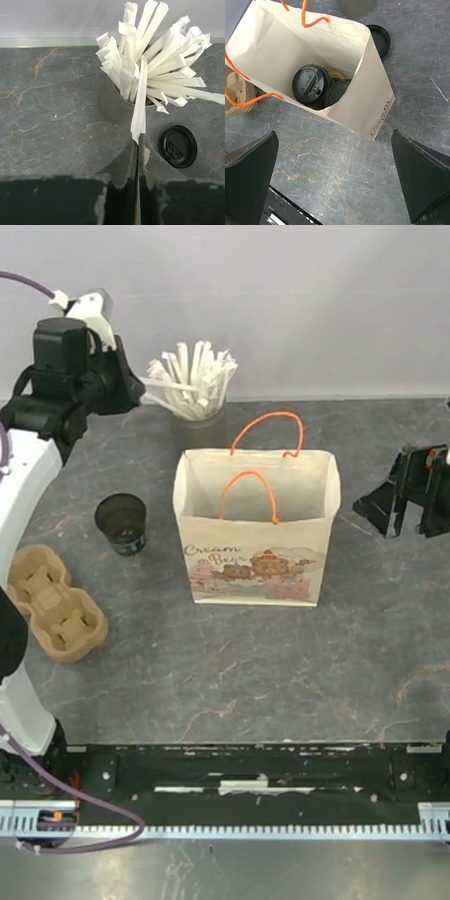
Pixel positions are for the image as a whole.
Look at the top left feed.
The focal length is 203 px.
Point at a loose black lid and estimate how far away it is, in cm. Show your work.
Location: (179, 147)
Edges: (164, 132), (193, 161)
Size in pixels = √((193 − 164)² + (161 − 132)²) = 41 px
True size ≈ 9.4 cm
Depth = focal length × true size / size in pixels = 203 × 9.4 / 41 = 46.5 cm
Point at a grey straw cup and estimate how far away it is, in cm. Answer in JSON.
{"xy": [114, 104], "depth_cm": 32.8}
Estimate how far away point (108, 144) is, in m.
0.42
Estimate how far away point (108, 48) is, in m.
0.22
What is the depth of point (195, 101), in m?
0.51
